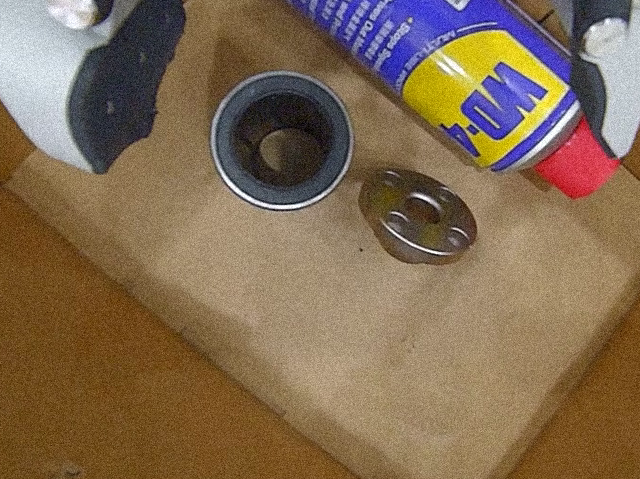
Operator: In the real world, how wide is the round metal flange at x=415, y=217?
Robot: 2.3 in.
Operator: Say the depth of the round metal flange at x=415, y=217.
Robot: 8.1 in.
